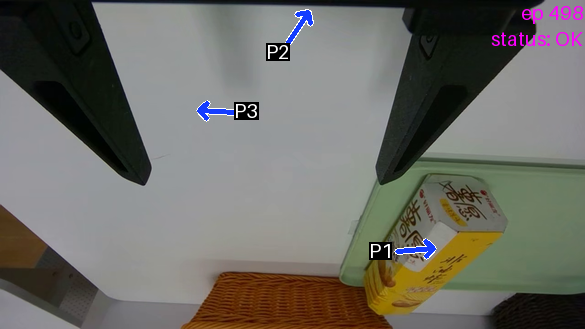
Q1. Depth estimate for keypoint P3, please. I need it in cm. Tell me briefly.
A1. I'd say 23.0 cm.

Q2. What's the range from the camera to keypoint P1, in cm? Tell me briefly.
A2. I'd estimate 25.5 cm.

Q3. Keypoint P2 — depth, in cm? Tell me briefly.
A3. I'd say 17.5 cm.

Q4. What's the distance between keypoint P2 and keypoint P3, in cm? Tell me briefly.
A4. I'd say 10.9 cm.

